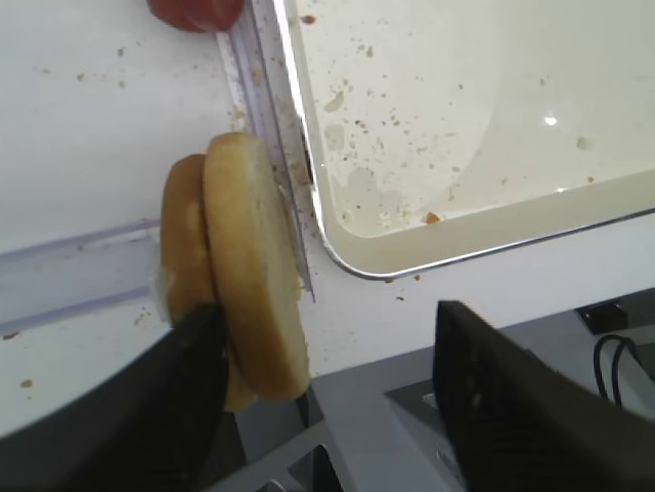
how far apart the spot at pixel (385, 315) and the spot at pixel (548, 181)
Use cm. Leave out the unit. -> 10.3
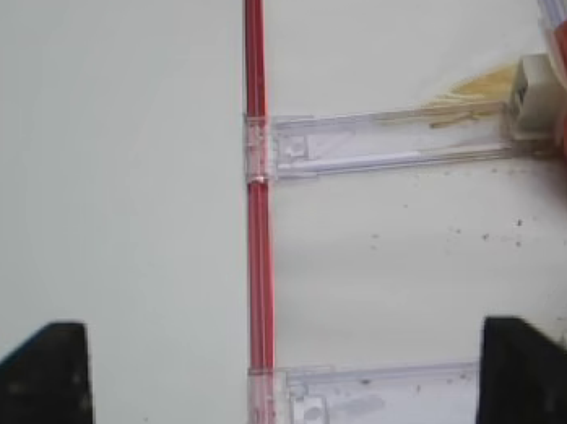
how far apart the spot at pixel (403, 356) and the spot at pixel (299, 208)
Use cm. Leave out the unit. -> 8.9
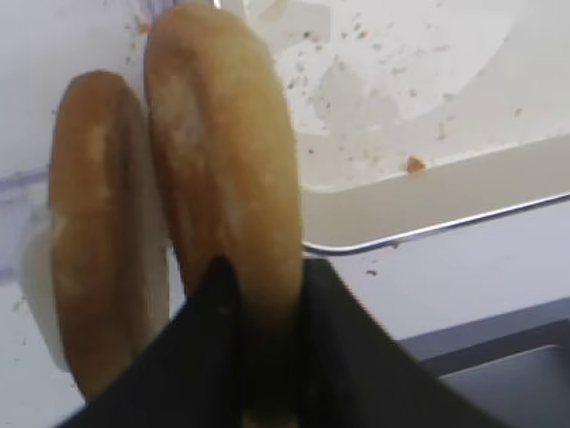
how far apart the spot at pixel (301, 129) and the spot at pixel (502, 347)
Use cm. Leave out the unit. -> 36.5
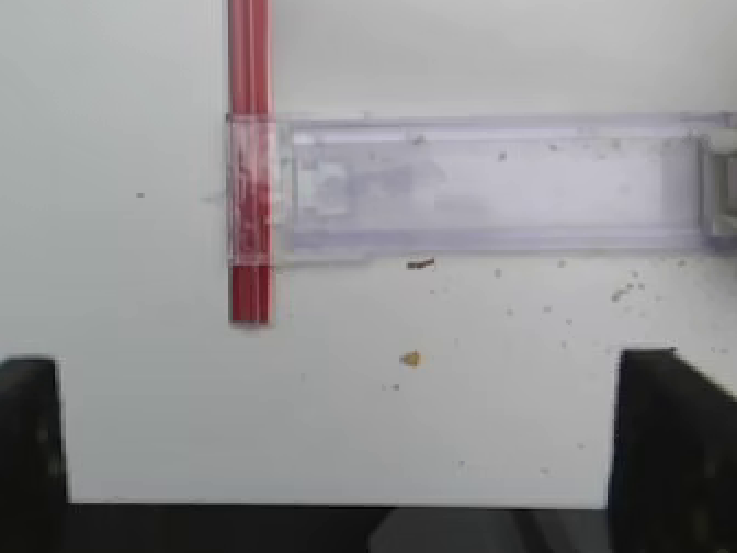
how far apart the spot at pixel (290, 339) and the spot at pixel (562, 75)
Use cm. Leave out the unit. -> 9.8
